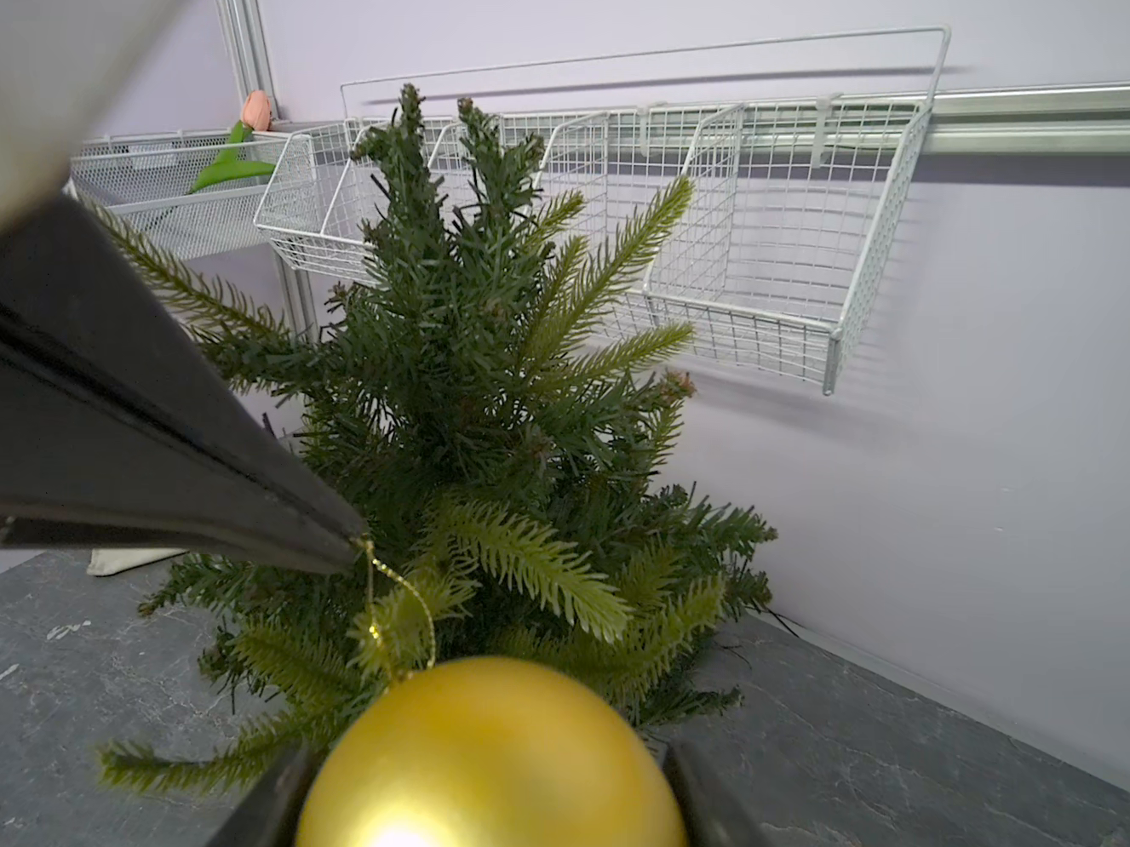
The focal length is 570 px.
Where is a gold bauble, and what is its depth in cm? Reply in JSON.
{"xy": [490, 839], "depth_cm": 6.7}
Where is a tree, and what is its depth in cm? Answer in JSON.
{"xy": [490, 427], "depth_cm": 22.9}
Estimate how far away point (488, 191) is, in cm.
20.5
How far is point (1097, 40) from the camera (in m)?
0.30
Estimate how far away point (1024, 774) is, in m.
0.40
